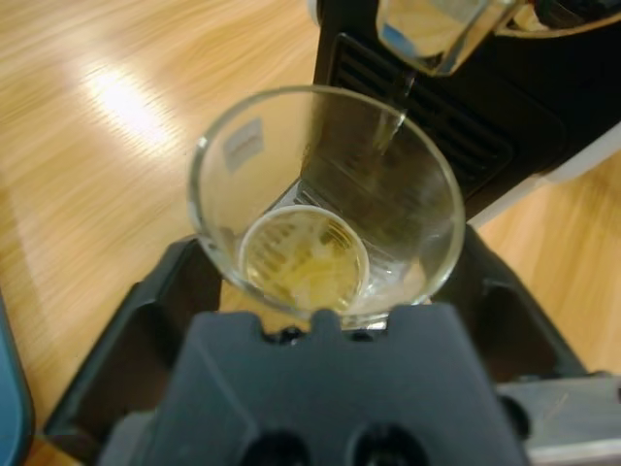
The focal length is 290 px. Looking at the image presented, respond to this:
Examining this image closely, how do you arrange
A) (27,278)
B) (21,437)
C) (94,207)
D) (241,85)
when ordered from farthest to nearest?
(241,85)
(94,207)
(27,278)
(21,437)

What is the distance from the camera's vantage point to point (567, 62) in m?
0.06

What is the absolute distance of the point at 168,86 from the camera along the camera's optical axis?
0.21 meters

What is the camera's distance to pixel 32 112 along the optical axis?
0.601 feet

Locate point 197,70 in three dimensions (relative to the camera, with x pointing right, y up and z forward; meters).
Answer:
(-0.092, 0.140, 0.222)

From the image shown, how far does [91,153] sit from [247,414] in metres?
0.21

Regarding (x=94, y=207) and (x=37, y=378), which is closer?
(x=37, y=378)

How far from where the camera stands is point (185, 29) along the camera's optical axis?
236 millimetres

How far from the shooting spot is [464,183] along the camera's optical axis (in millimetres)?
105

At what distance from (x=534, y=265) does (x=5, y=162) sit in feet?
1.17

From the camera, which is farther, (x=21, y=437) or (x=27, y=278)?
(x=27, y=278)

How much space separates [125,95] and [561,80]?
0.804ft

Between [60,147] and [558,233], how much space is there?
358 mm

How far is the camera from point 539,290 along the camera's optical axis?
0.20 metres

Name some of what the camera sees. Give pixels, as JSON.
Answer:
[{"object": "coffee", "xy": [302, 259]}, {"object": "clear glass", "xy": [326, 200]}, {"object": "small pale sticker", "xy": [245, 145]}]

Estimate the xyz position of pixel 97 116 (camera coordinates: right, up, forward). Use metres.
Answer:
(-0.147, 0.090, 0.190)

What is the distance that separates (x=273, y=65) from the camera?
0.782 feet

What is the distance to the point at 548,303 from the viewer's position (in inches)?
7.82
